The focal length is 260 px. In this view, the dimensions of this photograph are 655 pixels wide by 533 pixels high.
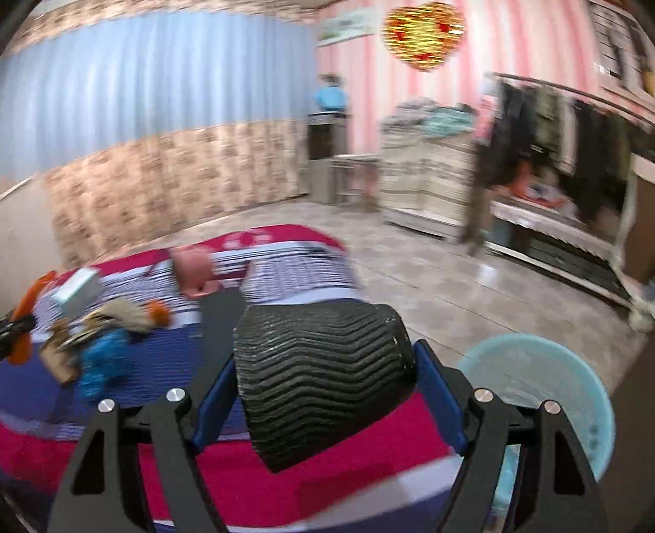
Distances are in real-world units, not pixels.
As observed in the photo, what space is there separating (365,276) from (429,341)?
0.57 m

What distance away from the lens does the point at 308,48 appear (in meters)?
2.37

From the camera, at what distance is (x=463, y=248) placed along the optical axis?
1797mm

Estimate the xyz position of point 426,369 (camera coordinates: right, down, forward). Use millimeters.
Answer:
(38, 40, 92)

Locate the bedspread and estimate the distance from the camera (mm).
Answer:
[251, 478], 157 mm

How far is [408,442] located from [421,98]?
2.31m

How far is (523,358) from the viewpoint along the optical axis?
0.29 metres

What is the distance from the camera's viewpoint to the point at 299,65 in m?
2.41

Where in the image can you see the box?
(77,294)

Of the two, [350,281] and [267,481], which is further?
[350,281]

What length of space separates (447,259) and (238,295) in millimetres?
1584

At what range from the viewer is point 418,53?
68.59 inches

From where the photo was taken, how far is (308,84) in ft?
8.50

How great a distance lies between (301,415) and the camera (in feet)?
0.27

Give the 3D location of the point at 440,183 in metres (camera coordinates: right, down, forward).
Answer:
(0.822, -0.612, 1.737)

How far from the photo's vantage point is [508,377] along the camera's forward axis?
308mm

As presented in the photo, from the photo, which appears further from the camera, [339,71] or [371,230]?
[339,71]

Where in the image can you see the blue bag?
(100, 367)

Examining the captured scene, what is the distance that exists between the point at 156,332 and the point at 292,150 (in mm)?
2869

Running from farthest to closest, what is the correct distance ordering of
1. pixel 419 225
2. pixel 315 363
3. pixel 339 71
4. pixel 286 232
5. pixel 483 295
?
pixel 339 71 → pixel 419 225 → pixel 483 295 → pixel 286 232 → pixel 315 363
